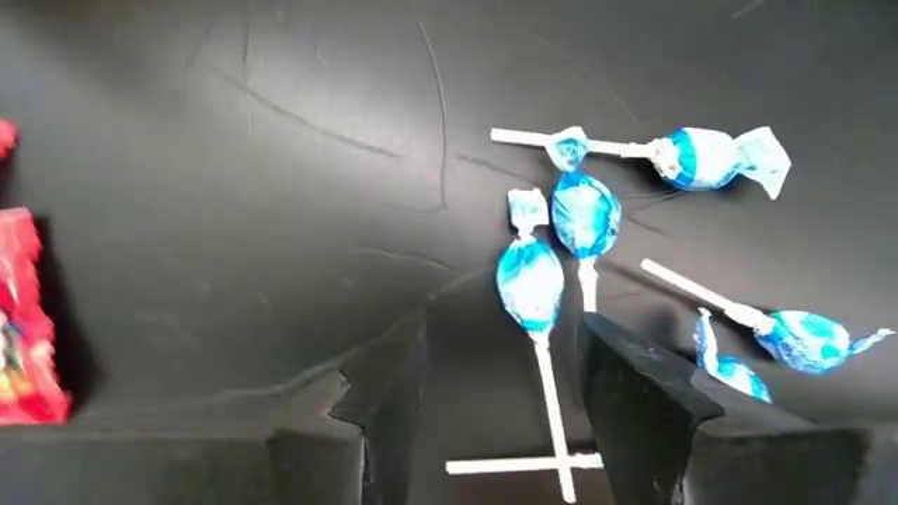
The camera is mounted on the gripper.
**Question:** If you stood behind the camera looking the way it points, which hand would be on the side of the blue-wrapped lollipop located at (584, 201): left or right?
(a) right
(b) left
**Answer:** (a) right

**Question:** Would the blue-wrapped lollipop appear on the right or left if this photo were shown unmirrored?
(a) left
(b) right
**Answer:** (b) right

